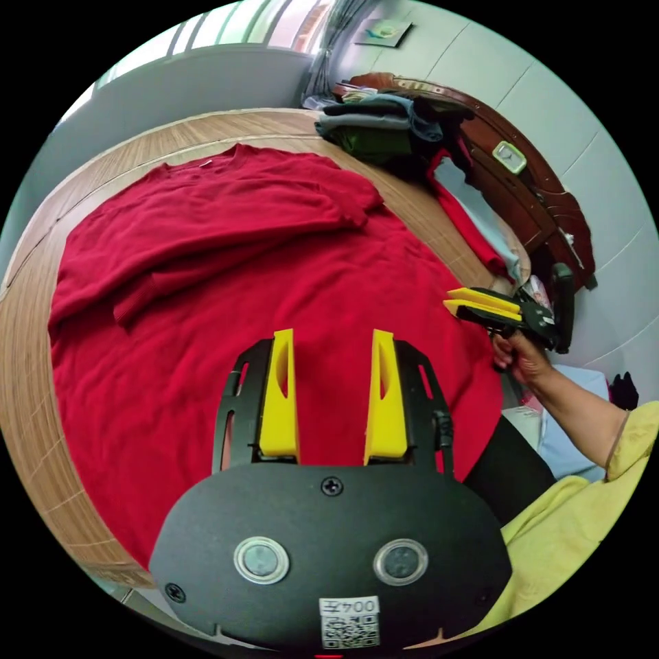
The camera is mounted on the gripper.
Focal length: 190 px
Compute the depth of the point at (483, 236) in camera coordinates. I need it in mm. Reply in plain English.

Along the camera's viewing axis, the point at (483, 236) is 492 mm out.

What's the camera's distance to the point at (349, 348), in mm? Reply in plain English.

The distance from the camera to the point at (349, 348) is 227 mm.

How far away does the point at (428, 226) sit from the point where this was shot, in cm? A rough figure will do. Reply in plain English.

From where the picture was taken, the point at (428, 226) is about 45 cm away.

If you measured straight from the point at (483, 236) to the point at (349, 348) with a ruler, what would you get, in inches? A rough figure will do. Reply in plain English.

The direct distance between the point at (483, 236) and the point at (349, 348) works out to 26 in.

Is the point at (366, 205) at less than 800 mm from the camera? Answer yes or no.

Yes.

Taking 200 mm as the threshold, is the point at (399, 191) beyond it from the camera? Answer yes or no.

Yes.

